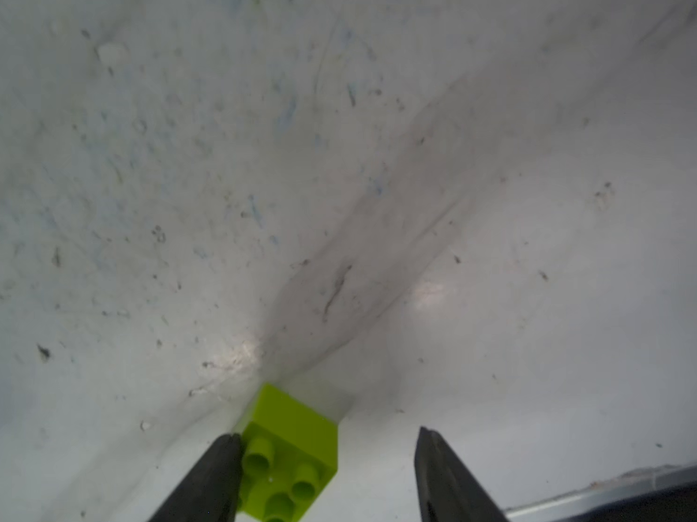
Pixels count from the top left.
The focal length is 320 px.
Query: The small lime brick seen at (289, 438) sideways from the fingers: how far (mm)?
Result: 12 mm left
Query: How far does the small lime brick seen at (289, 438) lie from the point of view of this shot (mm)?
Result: 93 mm
